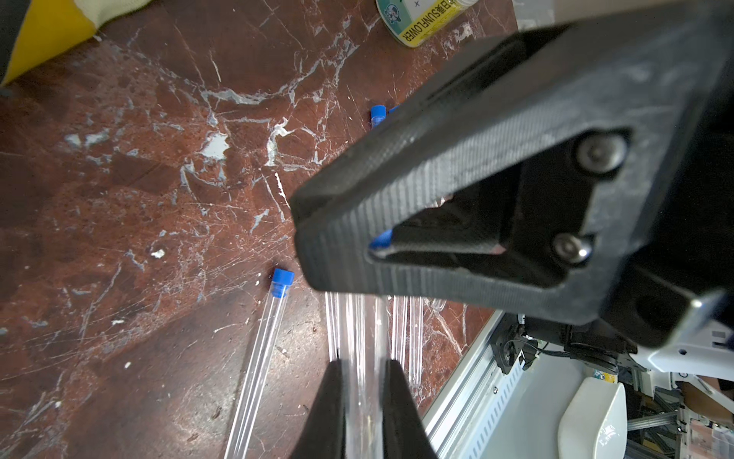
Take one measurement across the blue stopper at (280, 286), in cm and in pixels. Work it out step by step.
True span ≈ 2.1 cm
Edges: (277, 297), (285, 270)
Span in pixels = √((285 - 277)² + (297 - 270)²) = 28 px
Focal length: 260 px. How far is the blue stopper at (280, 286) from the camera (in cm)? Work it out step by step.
Distance from the camera = focal length · true span / span in pixels = 260 · 2.1 / 28 = 19.5 cm
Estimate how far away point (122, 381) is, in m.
0.155
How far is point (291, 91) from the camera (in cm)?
22.0
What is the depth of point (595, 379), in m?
0.615
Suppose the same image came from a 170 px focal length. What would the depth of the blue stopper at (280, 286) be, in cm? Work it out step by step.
Distance from the camera = focal length · true span / span in pixels = 170 · 2.1 / 28 = 12.8 cm
